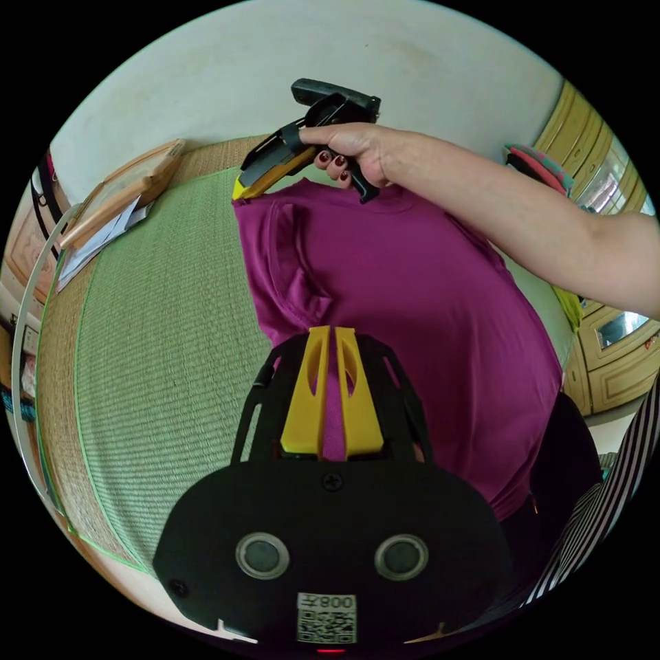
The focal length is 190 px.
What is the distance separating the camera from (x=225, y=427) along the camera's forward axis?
0.172 meters

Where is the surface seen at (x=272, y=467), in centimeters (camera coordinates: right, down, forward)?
(-1.9, 4.1, 4.9)

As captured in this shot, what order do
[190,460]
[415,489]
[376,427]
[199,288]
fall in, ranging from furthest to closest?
[199,288] > [190,460] > [376,427] > [415,489]

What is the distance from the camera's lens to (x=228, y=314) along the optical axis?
0.707 ft

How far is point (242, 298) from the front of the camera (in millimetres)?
225

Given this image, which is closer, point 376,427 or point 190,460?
point 376,427

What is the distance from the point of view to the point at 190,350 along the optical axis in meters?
0.192

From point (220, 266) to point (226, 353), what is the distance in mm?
128

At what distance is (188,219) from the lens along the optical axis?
255 mm

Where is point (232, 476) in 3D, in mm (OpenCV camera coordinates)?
(-31, 44, 45)

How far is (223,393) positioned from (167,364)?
87mm

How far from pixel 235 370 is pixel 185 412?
7.9cm

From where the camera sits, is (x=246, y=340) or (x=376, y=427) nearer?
(x=376, y=427)

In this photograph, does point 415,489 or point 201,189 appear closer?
point 415,489

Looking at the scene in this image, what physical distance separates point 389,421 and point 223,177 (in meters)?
0.537

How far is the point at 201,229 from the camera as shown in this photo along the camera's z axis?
251 mm

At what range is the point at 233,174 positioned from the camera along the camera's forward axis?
316 millimetres

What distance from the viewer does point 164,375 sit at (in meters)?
0.175

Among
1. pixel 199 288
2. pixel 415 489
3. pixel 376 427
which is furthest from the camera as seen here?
pixel 199 288

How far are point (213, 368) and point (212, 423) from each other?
2.38 inches

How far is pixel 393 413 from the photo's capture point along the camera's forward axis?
72 millimetres

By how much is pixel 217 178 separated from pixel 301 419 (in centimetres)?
52.0

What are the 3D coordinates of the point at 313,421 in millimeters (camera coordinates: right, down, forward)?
(-8, 33, 69)
